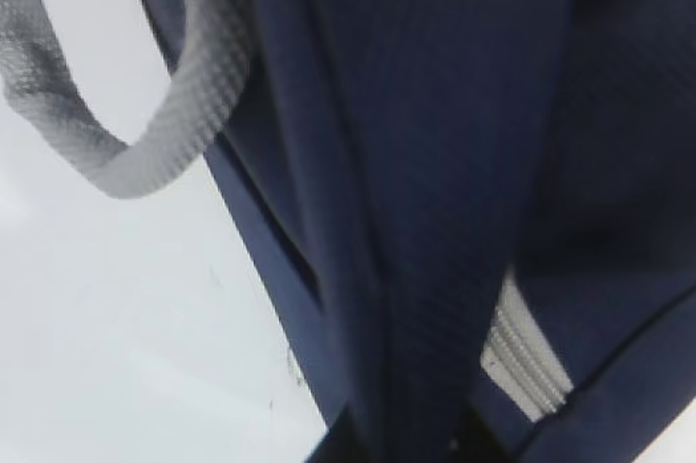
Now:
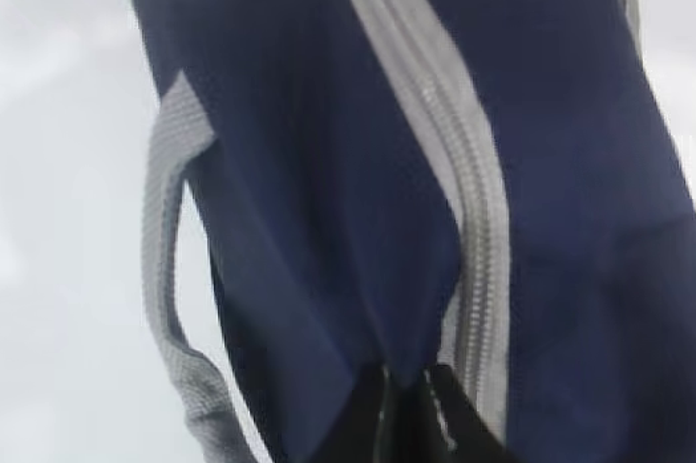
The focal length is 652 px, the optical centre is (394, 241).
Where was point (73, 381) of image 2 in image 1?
[26, 186]
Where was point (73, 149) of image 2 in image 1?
out of view
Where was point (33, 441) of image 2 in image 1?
out of view
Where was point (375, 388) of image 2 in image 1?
on the gripper
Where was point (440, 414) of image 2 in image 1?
on the gripper
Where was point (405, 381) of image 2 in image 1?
on the gripper
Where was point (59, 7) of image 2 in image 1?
out of view
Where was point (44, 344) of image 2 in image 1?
out of view
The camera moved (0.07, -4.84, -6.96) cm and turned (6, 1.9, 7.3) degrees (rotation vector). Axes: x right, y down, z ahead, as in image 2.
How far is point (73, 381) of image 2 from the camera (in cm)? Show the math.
Match in image 1: (26, 186)
Lens distortion: small
Without the rotation = (26, 186) rotated by (-6, -1.9, -7.3) degrees = (-3, 303)
Shift in y = 303 - 381 = -78 px
Pixels from centre = 303 - 241 = 62 px
Depth = (focal length · move down - pixels from centre · move ahead) / shift = (652 · (-4.84) - 62 · (-6.96)) / (-78) = (-3155.68 - (-431.52)) / (-78) = -2724.16 / (-78) = 34.9 cm
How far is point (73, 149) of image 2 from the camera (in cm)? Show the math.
Match in image 1: out of view, so can't triangulate
Depth ≈ 39.2 cm
